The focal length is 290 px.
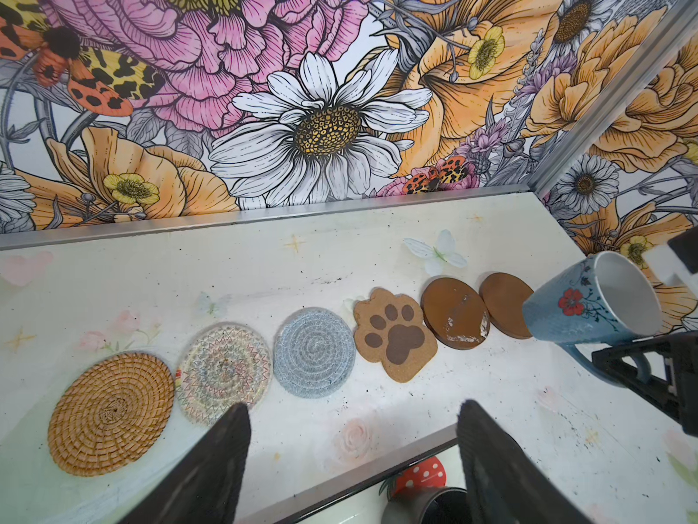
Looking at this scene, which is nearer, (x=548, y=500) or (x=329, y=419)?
(x=548, y=500)

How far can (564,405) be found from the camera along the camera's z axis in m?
0.41

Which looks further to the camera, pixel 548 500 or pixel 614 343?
pixel 614 343

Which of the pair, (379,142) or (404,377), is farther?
(379,142)

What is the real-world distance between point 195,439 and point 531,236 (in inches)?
25.46

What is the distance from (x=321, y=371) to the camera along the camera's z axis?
37.3 cm

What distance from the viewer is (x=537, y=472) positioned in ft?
0.21

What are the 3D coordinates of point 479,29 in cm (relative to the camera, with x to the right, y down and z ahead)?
(18.0, -29.8, 38.9)

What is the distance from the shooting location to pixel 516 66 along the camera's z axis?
452 mm

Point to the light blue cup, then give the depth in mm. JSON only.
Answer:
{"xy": [583, 312], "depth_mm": 284}

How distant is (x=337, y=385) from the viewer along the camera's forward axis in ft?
1.20

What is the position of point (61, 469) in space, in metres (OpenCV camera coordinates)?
(-0.268, 0.181, 0.287)

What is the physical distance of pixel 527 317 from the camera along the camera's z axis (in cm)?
36.3

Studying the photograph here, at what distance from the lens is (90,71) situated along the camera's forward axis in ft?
1.00

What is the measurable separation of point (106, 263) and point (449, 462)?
49.2 centimetres

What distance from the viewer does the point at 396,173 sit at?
563 mm

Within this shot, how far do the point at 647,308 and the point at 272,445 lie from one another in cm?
40.3

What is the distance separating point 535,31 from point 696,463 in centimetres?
61.6
